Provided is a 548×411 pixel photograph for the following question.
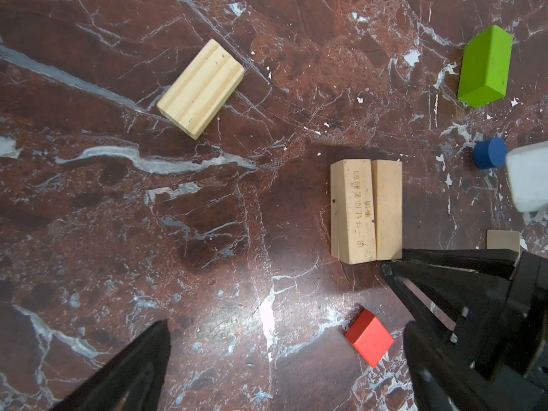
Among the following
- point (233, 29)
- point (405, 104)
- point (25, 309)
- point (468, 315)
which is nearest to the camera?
point (468, 315)

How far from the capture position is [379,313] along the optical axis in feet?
0.69

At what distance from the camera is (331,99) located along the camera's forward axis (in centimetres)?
20.2

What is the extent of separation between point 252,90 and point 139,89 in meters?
0.08

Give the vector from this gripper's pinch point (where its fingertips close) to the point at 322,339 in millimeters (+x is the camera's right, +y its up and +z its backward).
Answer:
(37, -58, -104)

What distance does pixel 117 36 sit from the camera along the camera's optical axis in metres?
0.17

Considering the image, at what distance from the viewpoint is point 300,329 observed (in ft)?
0.63

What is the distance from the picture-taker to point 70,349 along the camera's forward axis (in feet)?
0.52

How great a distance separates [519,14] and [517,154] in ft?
1.02

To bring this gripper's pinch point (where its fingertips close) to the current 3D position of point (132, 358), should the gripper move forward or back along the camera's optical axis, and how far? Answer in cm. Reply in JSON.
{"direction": "back", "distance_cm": 1.7}

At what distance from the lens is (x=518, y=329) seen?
0.11m

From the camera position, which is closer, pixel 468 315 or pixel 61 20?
pixel 468 315

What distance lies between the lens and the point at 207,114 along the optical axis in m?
0.17

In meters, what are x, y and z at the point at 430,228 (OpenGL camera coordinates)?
(0.161, -0.022, -0.227)

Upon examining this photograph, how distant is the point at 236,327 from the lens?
18.1 centimetres

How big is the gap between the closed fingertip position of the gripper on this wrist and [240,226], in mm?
100

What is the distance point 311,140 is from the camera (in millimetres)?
197

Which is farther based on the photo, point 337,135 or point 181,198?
point 337,135

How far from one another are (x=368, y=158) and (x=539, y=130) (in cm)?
26.4

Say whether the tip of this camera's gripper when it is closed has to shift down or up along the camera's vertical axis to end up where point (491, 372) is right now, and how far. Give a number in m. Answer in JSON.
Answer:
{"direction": "down", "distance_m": 0.037}

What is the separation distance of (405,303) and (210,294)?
0.15 metres

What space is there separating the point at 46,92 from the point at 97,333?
0.488ft

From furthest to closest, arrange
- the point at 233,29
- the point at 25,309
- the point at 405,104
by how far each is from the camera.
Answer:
1. the point at 405,104
2. the point at 233,29
3. the point at 25,309

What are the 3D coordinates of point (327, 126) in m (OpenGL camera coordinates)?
(0.048, 0.065, -0.201)

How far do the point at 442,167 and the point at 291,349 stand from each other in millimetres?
226

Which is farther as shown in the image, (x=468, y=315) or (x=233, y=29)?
(x=233, y=29)

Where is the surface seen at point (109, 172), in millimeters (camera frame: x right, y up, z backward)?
(-110, 21, -163)
